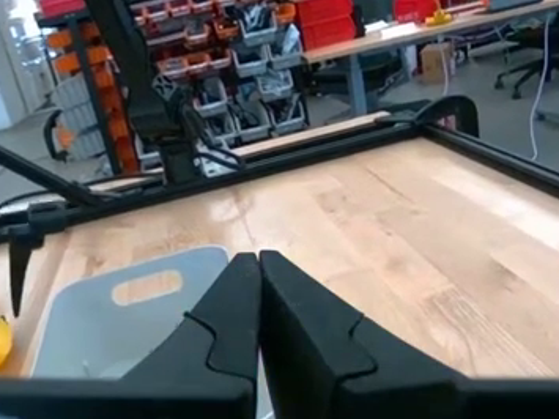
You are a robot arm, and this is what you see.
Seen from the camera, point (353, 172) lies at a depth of 2.3 feet.
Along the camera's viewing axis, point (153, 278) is 1.5 feet out.
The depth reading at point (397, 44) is 7.1 feet.
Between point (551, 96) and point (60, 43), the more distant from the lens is point (551, 96).
